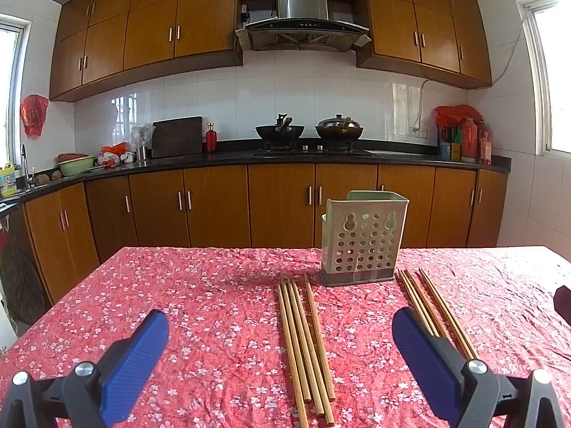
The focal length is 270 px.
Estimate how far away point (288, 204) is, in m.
1.559
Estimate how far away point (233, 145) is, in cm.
194.8
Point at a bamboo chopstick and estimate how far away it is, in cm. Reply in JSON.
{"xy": [284, 318], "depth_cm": 34.8}
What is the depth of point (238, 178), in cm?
149.5
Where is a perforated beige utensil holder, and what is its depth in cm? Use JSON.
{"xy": [362, 227], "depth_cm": 39.8}
